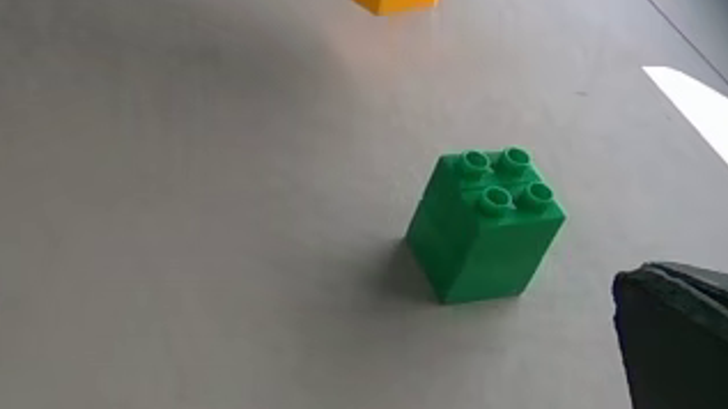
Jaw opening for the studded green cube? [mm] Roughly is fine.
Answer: approx. 49 millimetres
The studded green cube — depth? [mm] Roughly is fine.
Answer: approx. 262 millimetres
